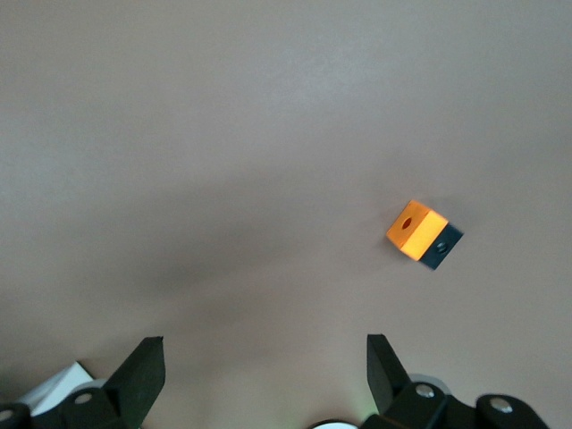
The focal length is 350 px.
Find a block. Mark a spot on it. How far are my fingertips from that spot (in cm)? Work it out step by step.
Where the fingertips would meet: at (265, 341), depth ~ 16.4 cm
Block: at (423, 232), depth ~ 50.0 cm
Forward = object depth - fingertip depth = 50.0 - 16.4 = 33.6 cm
Right of the fingertips ~ 20.6 cm
Down from the fingertips ~ -3.5 cm
Distance = sqrt(forward**2 + right**2 + down**2) = sqrt(33.6**2 + 20.6**2 + (-3.5)**2) = 39.6 cm
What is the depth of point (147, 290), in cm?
58.8
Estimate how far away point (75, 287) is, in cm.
58.2
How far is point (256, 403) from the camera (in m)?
0.657
